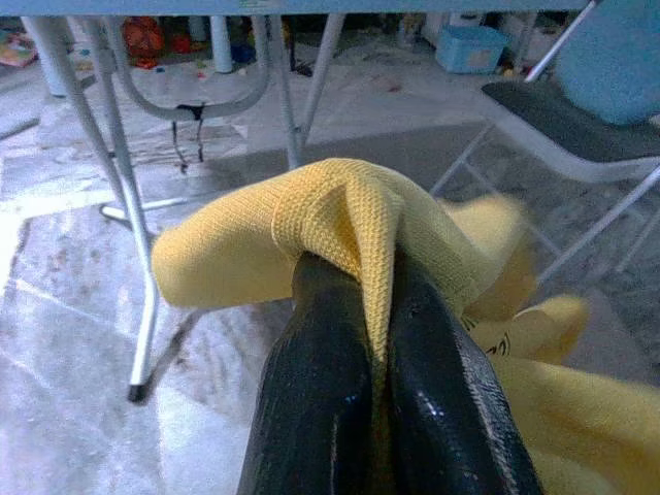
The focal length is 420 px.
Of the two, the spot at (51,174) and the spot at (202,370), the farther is the spot at (51,174).
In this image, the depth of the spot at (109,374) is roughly 81.3 centimetres.
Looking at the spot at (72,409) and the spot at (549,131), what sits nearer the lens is the spot at (72,409).
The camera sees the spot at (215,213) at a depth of 10.2 centimetres.
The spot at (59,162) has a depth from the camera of 124.8 centimetres.
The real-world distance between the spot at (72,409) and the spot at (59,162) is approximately 81.7 centimetres.
